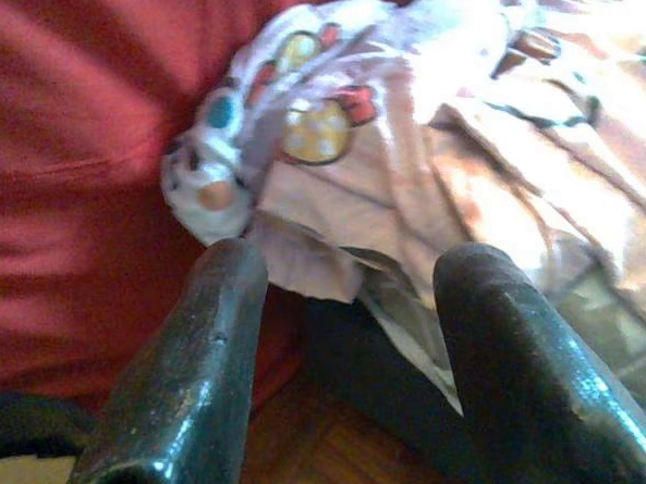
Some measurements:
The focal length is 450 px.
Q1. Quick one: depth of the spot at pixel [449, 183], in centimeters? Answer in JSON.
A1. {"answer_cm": 30.6}

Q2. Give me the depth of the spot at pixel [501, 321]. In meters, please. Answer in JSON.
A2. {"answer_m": 0.072}

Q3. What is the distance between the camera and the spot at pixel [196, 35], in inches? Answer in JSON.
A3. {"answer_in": 12.9}

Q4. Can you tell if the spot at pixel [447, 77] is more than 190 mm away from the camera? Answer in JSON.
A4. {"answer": true}

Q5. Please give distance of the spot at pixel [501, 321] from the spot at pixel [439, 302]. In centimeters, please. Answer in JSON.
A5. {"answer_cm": 3.3}

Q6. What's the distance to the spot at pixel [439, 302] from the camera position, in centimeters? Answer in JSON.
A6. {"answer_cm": 10.4}

